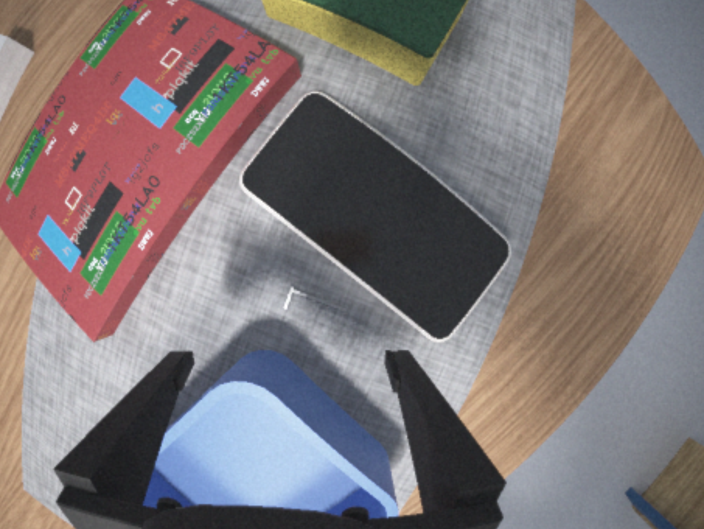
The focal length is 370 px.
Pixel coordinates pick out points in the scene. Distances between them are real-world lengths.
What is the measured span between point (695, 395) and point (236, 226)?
1.871m

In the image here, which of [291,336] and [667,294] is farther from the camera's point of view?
[667,294]

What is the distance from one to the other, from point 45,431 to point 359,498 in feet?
0.799

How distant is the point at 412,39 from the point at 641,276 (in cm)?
21.1

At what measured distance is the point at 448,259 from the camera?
188 millimetres

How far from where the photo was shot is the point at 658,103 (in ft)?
0.644

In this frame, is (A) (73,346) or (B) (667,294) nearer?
(A) (73,346)

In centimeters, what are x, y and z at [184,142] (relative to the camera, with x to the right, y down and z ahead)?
(-8.4, -6.3, 16.7)

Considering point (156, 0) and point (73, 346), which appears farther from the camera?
point (73, 346)

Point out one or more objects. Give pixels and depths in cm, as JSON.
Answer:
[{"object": "hex key", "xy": [311, 297], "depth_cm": 19.2}, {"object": "sponge", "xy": [373, 17], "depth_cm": 15.0}, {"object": "phone", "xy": [376, 213], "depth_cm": 18.6}, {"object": "bin", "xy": [269, 450], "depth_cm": 19.6}, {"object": "box", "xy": [134, 148], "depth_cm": 16.6}]

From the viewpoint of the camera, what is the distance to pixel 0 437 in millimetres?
196

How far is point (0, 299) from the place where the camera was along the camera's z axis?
0.627ft

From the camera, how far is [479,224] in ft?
0.615

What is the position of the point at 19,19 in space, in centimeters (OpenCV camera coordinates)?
(-29.1, -22.5, 17.8)

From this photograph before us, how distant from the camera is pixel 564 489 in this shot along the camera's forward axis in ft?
3.385

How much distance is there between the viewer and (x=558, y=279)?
0.200 metres

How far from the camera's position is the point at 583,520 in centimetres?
104.6

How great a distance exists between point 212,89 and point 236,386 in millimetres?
147
